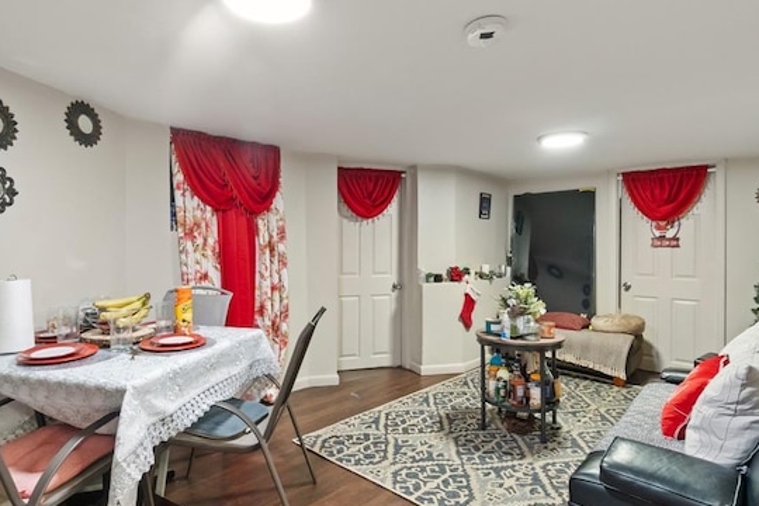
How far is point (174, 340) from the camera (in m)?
1.991
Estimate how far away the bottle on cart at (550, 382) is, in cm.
292.0
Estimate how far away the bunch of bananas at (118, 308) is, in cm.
224.8
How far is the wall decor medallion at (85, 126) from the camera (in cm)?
252.3
